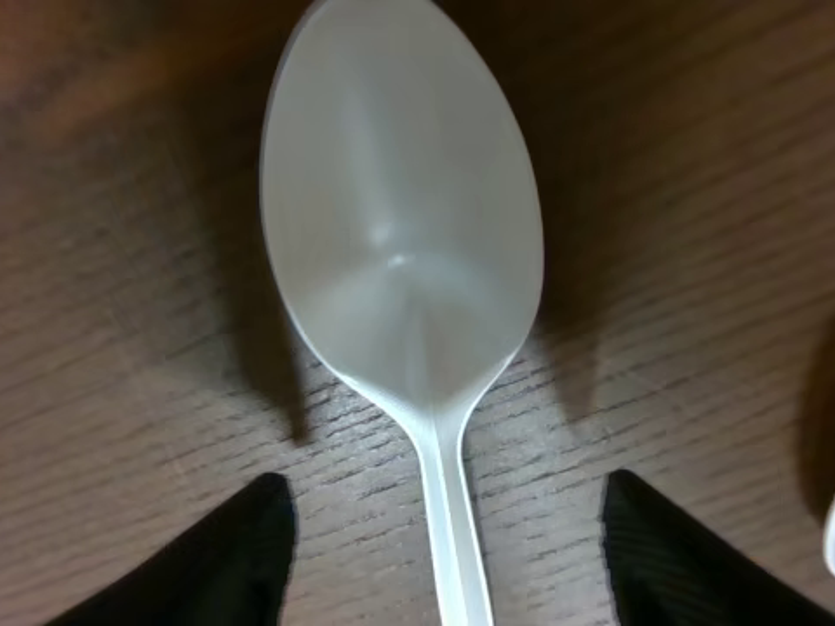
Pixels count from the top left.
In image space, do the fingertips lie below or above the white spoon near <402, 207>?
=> In the frame, the fingertips are below the white spoon near <402, 207>.
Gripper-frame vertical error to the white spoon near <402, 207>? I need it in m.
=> Move 0.05 m up.
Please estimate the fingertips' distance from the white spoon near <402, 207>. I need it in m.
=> That's about 0.05 m.
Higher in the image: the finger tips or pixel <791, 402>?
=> In the image, pixel <791, 402> appears higher than the finger tips.
